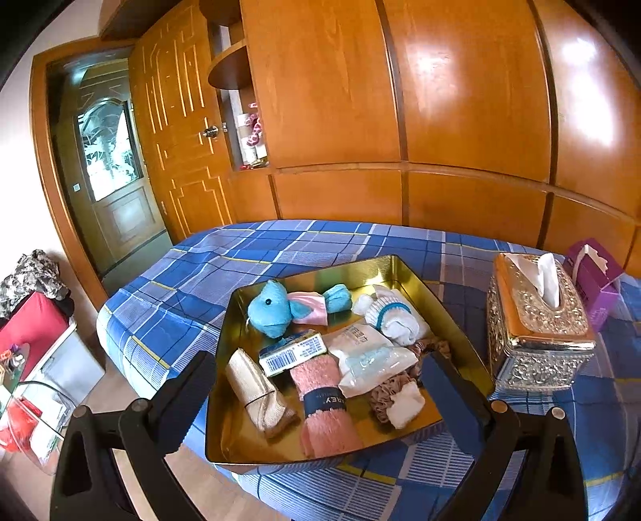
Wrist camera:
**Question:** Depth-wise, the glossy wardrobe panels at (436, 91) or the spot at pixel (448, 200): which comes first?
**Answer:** The glossy wardrobe panels at (436, 91).

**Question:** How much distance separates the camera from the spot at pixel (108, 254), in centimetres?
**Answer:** 230.0 centimetres.

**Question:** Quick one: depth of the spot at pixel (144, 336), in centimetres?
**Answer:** 38.2 centimetres.

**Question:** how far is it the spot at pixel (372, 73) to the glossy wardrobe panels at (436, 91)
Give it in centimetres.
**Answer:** 15.1 centimetres.

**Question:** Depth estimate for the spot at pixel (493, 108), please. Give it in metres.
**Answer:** 0.328 metres.

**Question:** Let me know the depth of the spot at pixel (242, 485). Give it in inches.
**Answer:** 8.0 inches.

